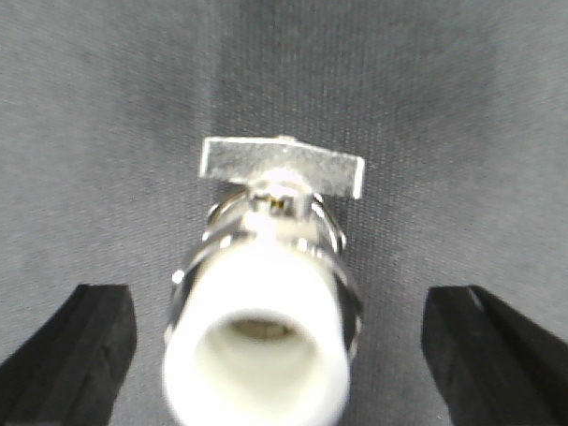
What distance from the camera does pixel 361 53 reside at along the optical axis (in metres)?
0.14

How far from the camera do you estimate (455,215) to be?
15.7 centimetres

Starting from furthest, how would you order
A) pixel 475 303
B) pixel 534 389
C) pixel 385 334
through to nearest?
pixel 385 334
pixel 475 303
pixel 534 389

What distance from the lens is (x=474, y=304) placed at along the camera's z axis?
9.8cm

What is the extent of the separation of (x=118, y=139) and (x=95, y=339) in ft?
0.27

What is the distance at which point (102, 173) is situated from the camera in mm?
157

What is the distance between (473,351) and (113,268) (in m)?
0.12

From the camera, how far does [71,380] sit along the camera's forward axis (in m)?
0.08

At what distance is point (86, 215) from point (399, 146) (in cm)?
10.9

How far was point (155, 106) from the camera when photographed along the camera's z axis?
0.15 metres

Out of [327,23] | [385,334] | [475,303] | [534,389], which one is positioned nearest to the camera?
[534,389]

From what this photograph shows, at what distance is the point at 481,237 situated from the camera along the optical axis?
0.16 metres

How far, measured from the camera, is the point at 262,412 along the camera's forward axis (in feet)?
0.31

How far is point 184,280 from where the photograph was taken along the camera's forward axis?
0.10 meters

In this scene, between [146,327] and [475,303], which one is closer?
[475,303]

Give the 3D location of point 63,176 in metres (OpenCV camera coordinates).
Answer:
(-0.075, -0.012, 0.157)

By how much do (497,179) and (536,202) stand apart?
0.050 ft

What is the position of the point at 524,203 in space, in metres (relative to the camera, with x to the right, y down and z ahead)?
(0.079, -0.003, 0.154)

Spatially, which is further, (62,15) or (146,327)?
(146,327)

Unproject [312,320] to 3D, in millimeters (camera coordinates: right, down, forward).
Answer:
(5, 19, 82)

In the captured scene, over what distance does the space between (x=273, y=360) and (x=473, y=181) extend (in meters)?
0.09

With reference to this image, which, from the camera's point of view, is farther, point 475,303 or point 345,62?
point 345,62
